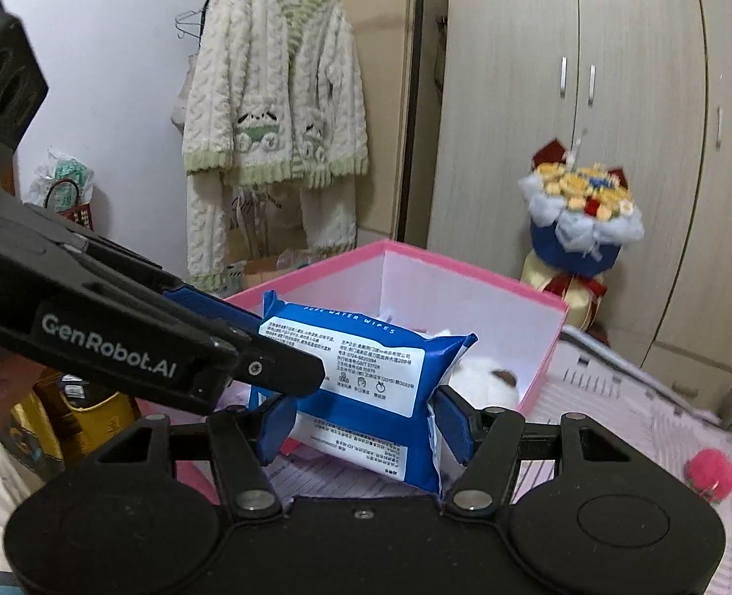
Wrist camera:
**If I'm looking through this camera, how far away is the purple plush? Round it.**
I can't tell, because I don't see any purple plush.

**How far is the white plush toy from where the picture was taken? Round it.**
22 centimeters

